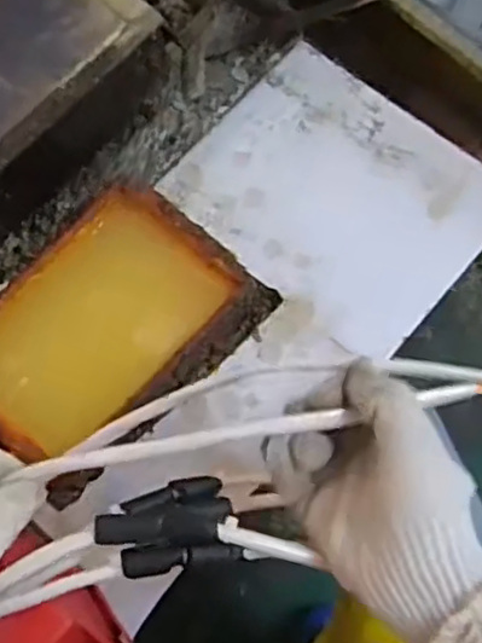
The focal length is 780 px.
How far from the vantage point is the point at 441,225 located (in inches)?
24.94

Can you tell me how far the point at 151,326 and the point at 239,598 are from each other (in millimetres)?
962

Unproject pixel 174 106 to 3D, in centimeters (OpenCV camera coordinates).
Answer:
(-5.6, -17.6, 67.5)

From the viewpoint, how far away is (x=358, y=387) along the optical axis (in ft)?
1.270

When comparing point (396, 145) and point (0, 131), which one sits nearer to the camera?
point (0, 131)

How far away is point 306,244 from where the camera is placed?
25.14 inches

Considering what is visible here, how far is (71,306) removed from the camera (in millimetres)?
566

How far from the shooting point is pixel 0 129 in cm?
58.4

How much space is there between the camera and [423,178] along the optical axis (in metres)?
0.655

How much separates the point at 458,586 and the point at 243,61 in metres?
0.499

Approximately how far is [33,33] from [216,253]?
0.757 ft

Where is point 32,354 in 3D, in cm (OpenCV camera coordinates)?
(-14.8, 2.5, 55.4)

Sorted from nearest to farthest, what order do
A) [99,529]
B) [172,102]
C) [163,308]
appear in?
[99,529]
[163,308]
[172,102]

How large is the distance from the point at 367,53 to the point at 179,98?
176 mm

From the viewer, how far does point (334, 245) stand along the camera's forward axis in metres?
0.637

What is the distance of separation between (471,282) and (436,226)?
3.136ft

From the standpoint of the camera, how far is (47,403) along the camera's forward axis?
0.542m

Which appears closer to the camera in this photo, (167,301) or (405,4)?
(167,301)

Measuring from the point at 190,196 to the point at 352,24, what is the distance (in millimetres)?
220

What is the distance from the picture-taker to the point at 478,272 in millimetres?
1538

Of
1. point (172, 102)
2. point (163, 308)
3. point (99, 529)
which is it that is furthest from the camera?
point (172, 102)

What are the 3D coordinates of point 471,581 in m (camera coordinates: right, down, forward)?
(0.104, 0.117, 0.338)

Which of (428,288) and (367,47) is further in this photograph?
(367,47)
